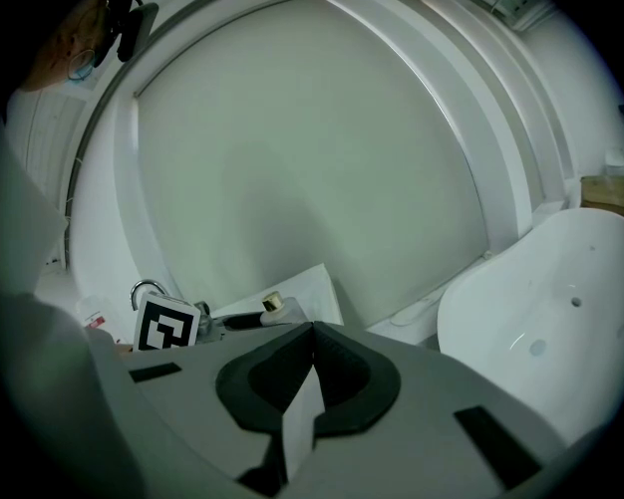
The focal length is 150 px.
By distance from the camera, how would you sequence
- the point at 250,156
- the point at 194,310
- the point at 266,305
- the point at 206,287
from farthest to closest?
the point at 206,287
the point at 250,156
the point at 266,305
the point at 194,310

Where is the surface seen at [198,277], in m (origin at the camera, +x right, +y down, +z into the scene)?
(-0.517, 0.128, 0.591)

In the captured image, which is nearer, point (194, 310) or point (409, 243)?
point (194, 310)

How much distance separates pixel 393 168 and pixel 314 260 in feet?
1.499

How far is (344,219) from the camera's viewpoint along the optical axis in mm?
524

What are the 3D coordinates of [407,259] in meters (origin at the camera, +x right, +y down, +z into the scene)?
(0.380, 0.040, 0.543)

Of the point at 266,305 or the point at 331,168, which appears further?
the point at 331,168

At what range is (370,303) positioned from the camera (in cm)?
58.0

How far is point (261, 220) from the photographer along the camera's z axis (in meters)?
0.535

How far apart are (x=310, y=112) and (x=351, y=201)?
385mm

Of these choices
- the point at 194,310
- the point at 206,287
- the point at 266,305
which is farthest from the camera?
the point at 206,287

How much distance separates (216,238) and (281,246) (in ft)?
0.910

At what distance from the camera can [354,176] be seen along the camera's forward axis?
0.495 meters

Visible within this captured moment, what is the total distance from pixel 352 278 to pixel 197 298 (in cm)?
71.6

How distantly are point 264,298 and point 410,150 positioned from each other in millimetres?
695

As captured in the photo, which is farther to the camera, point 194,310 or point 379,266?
point 379,266

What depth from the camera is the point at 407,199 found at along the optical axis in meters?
0.501

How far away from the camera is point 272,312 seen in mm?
222

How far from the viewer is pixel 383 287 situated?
1.855 ft

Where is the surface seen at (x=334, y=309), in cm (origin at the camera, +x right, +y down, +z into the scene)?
(4.2, 11.3, 27.1)

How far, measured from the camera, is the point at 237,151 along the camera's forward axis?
49.0 centimetres

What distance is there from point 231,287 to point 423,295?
845 mm

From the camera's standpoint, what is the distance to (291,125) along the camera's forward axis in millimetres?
466
